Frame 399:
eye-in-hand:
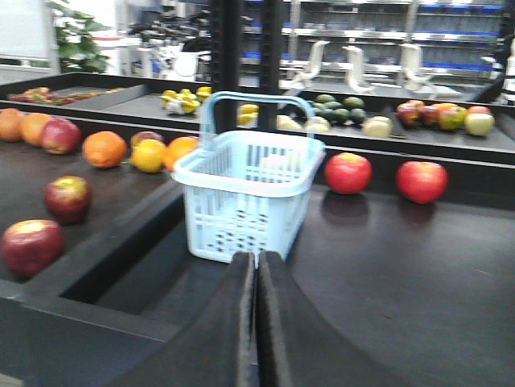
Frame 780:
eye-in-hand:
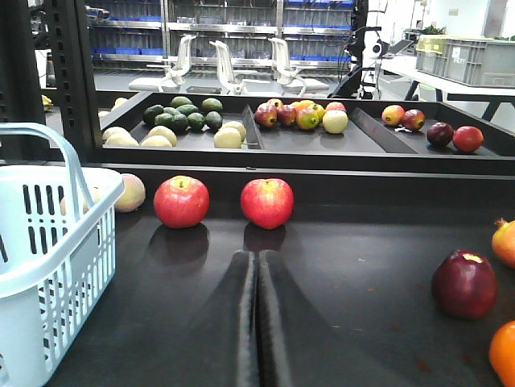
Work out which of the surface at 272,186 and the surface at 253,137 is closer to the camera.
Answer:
surface at 272,186
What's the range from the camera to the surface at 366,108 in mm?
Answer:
1544
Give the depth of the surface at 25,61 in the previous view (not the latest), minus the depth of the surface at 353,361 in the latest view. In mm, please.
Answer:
1947
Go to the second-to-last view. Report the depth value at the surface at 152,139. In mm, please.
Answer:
973
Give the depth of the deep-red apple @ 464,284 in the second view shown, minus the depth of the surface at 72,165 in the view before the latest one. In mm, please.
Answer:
-522
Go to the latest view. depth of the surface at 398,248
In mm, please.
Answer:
685
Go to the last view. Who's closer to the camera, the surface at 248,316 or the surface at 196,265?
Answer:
surface at 248,316
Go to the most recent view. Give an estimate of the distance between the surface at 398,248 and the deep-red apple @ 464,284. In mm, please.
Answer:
193
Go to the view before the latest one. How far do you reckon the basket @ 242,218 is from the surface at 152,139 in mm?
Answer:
491
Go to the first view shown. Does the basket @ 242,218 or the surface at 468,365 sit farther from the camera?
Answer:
basket @ 242,218
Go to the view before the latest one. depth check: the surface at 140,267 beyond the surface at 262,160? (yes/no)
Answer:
No
